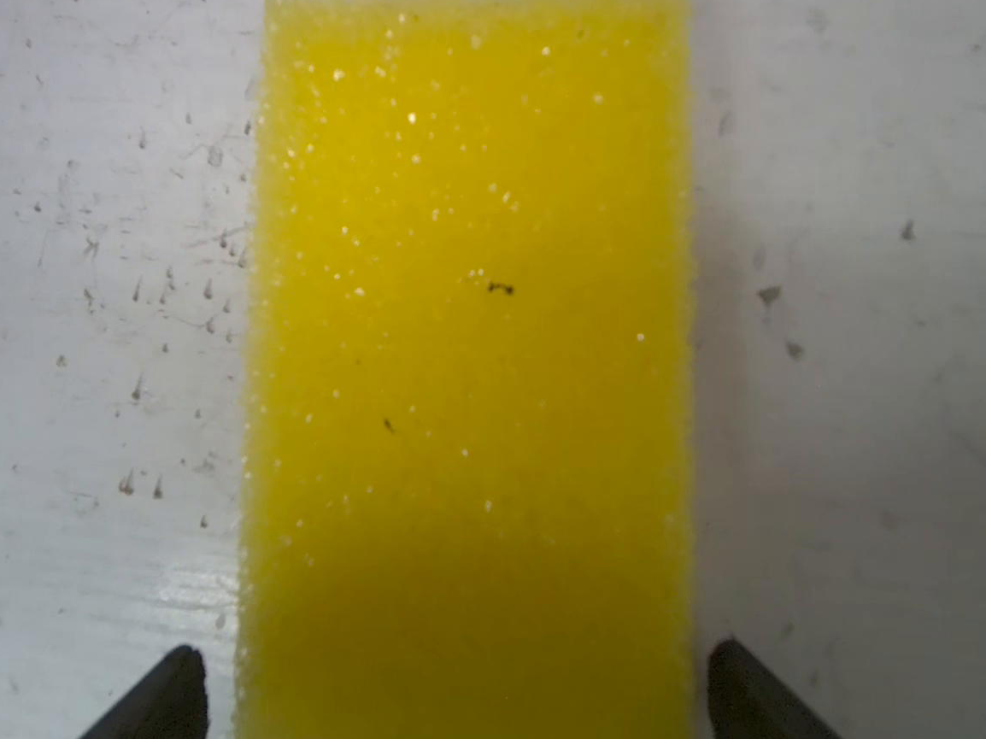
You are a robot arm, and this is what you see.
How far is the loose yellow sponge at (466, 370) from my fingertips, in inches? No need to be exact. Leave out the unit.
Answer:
2
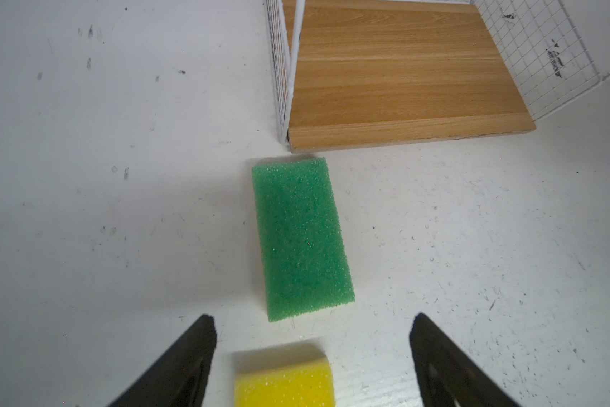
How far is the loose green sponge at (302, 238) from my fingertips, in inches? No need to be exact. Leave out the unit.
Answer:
4
